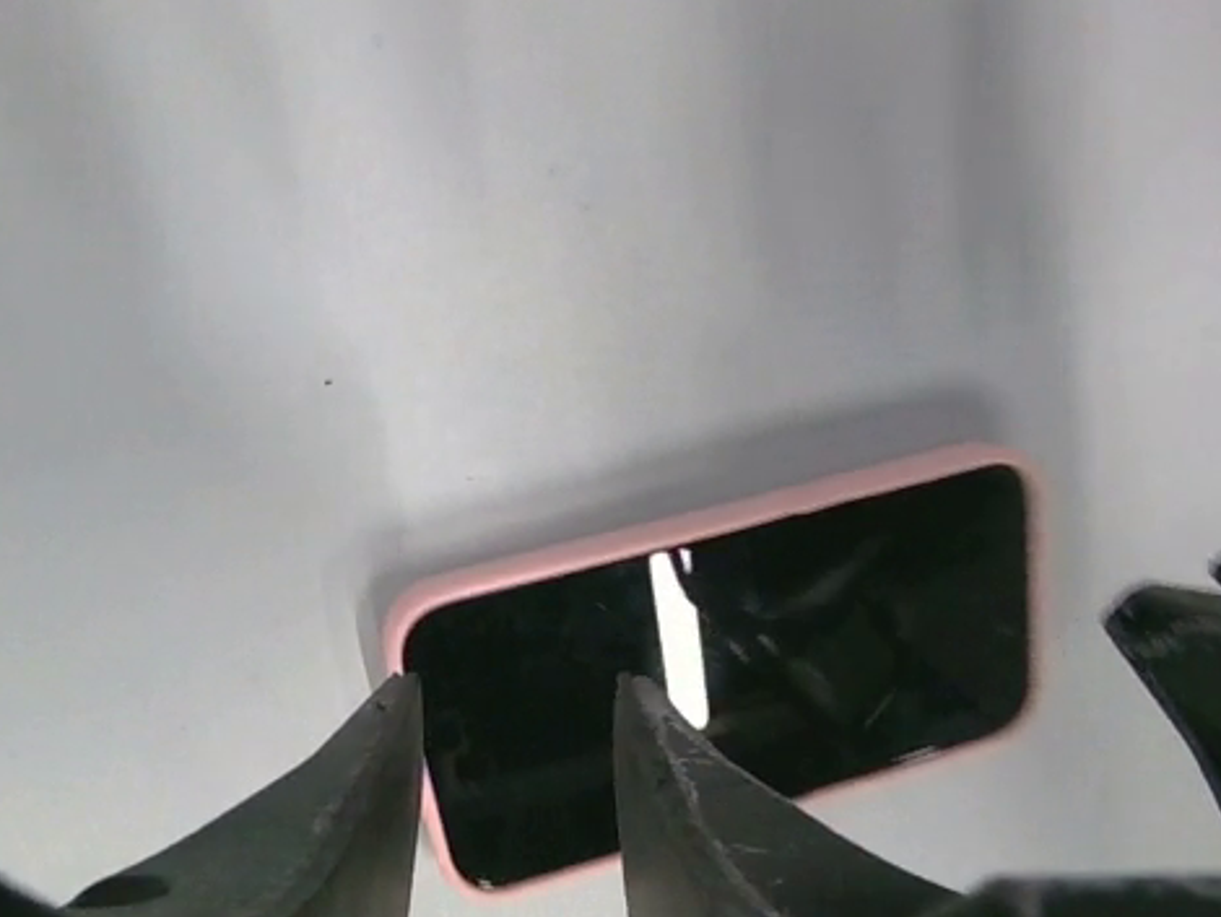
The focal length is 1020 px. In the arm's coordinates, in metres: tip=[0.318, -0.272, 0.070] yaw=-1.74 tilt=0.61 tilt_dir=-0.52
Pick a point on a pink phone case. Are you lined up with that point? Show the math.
Pink phone case: pixel (731, 513)
Spot straight below the gripper: (451, 580)
Offset right in the picture: about 0.058 m
Offset up in the picture: about 0.010 m
Picture right, in the arm's axes = (cos(yaw), sin(yaw)) = (cos(-1.74), sin(-1.74)) = (-0.168, -0.986)
Picture up, in the arm's axes = (-sin(yaw), cos(yaw)) = (0.986, -0.168)
Move = offset right * picture right + offset up * picture up = 0.058 * (-0.168, -0.986) + 0.010 * (0.986, -0.168) = (0.000, -0.059) m
New position = tip + move = (0.318, -0.272) + (0.000, -0.059) = (0.318, -0.331) m
Distance to move = sqrt(0.000^2 + (-0.059)^2) = 0.059 m
Lined up (within 0.02 m)? 0.059 >= 0.02, so no
